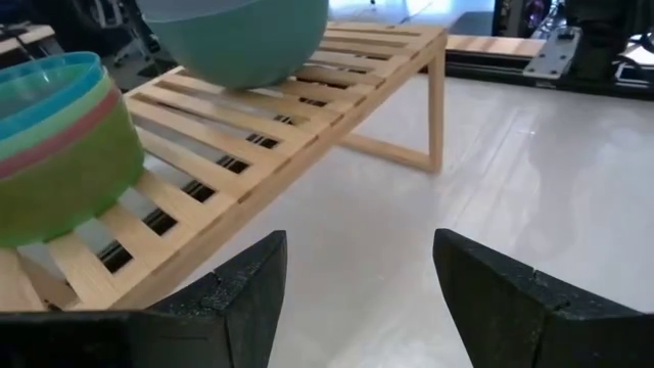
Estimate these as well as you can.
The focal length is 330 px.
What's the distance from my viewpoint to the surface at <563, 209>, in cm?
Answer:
35.8 cm, roughly.
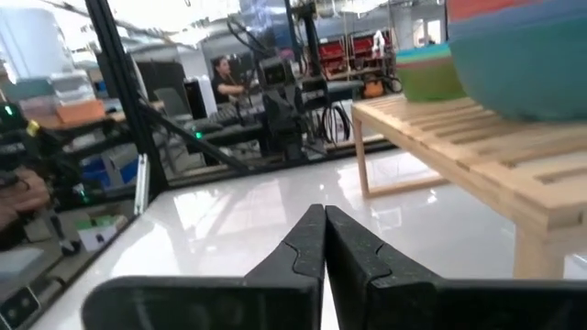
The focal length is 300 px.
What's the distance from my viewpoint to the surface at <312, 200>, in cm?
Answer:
61.4 cm, roughly.
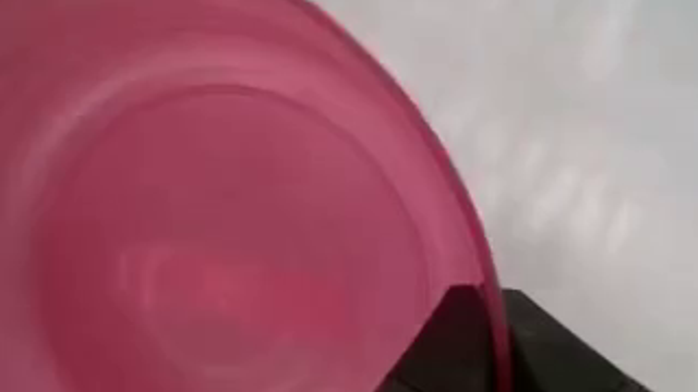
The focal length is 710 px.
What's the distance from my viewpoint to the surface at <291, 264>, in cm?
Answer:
14.3 cm, roughly.
